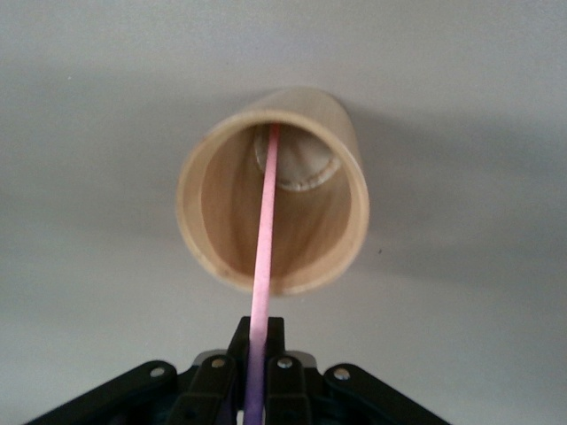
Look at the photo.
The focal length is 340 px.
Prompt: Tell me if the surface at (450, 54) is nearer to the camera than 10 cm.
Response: nope

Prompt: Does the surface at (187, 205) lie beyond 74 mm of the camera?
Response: yep

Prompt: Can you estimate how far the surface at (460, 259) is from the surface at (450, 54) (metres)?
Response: Just about 0.158 m.

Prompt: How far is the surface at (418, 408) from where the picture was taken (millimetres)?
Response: About 95 mm from the camera.

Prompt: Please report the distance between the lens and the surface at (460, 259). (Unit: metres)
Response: It's 0.281 m away.

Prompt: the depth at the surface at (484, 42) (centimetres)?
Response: Maybe 21.6 cm.

